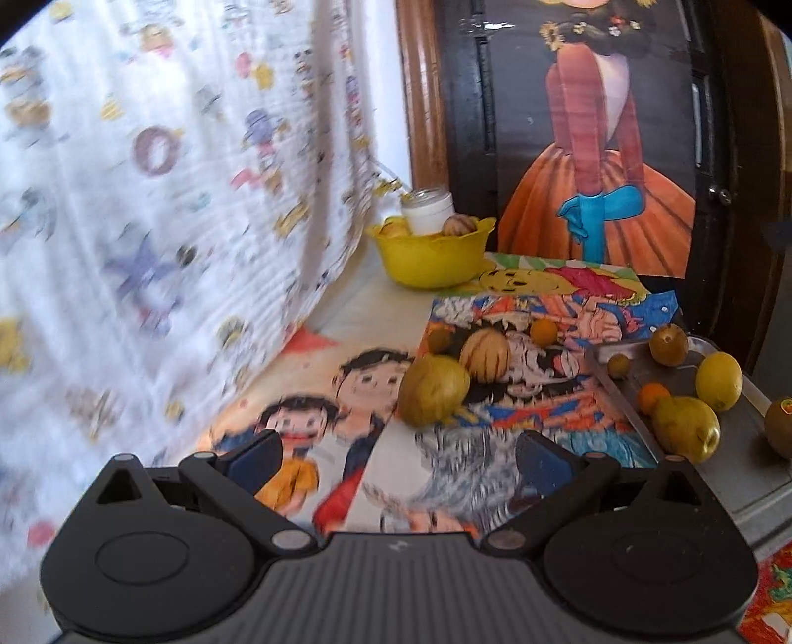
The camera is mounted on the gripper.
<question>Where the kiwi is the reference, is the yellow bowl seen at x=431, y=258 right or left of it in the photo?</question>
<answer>left</answer>
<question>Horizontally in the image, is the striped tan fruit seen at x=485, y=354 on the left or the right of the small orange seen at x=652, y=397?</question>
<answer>left</answer>
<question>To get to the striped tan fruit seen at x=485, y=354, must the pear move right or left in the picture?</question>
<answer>left</answer>
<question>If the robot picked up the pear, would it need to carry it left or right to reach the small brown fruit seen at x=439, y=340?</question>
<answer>left</answer>
